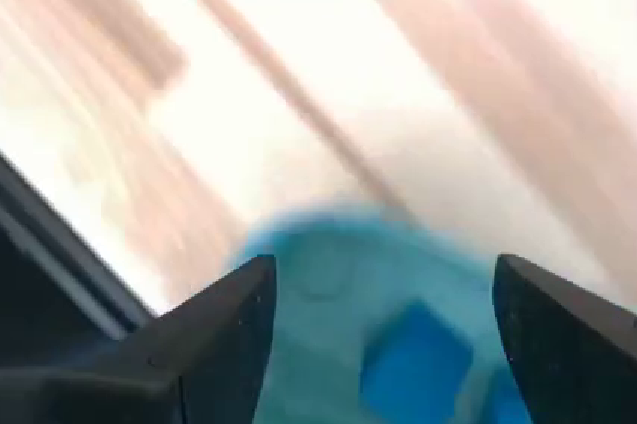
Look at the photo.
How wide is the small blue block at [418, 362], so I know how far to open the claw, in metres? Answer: 0.037 m
